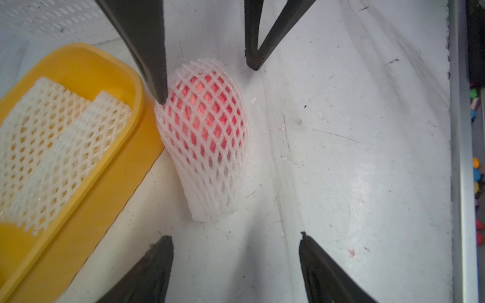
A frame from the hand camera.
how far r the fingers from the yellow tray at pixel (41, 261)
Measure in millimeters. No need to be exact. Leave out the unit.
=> 149
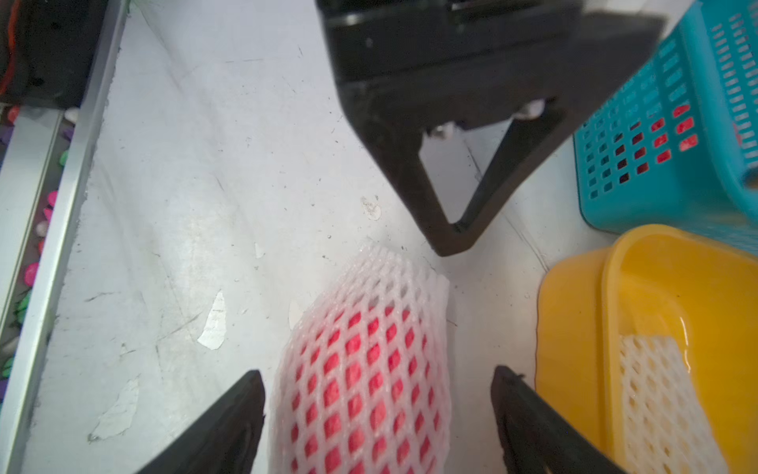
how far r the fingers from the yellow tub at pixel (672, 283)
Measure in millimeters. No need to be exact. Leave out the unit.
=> 264
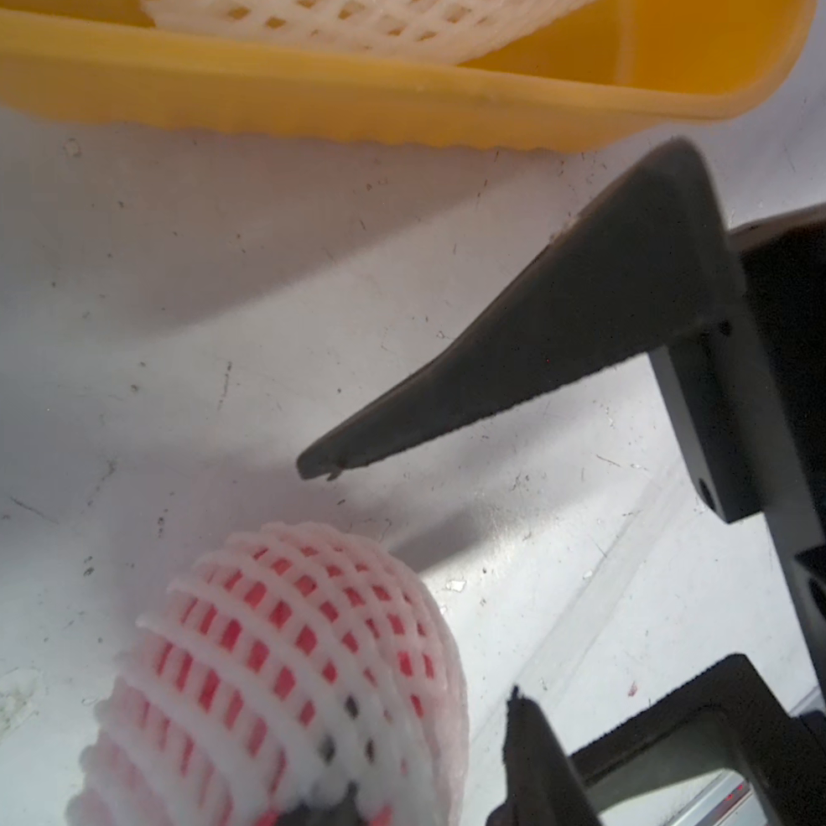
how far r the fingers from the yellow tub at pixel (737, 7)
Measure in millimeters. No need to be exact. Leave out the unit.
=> 203
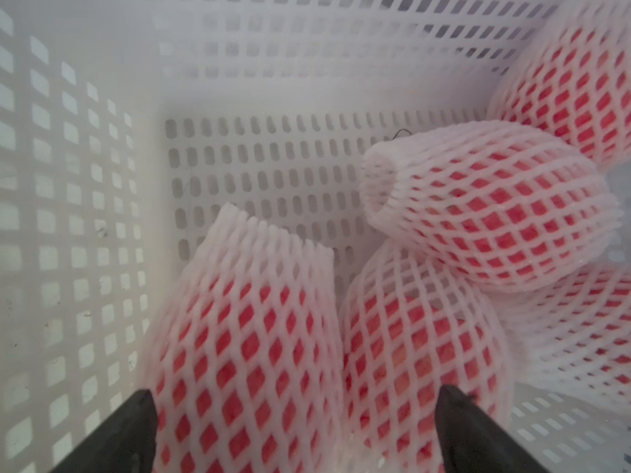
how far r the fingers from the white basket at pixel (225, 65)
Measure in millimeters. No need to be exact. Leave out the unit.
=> 157
